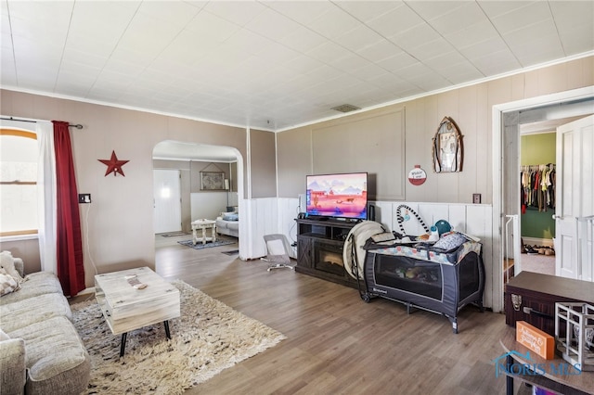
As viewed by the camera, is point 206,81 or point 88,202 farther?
point 88,202

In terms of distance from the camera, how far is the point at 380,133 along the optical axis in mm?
4070

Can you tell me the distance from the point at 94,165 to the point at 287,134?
313 centimetres

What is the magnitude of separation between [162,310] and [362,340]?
5.68 ft

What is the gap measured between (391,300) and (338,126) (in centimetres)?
269

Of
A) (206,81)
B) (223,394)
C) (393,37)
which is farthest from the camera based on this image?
(206,81)

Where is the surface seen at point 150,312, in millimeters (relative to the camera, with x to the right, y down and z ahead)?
(-1211, 957, 2416)

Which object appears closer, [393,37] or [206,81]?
[393,37]

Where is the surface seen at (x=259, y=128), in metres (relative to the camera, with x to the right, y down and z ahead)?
(-0.71, -1.31, 5.51)

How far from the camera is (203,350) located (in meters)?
2.38

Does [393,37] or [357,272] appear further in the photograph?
[357,272]

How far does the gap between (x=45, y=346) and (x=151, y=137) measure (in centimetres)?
309

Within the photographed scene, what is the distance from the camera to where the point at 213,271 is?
188 inches

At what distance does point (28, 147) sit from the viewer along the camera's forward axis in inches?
139

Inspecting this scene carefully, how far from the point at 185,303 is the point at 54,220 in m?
1.83

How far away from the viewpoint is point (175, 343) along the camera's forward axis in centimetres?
247

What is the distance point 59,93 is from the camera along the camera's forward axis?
3.45 m

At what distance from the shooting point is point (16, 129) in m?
3.43

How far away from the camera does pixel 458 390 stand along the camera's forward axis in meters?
1.89

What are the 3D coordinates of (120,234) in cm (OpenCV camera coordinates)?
(-240, 50, 395)

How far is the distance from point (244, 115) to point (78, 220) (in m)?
2.63

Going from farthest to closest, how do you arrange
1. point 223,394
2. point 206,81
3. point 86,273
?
point 86,273
point 206,81
point 223,394

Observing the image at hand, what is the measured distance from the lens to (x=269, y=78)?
304 centimetres
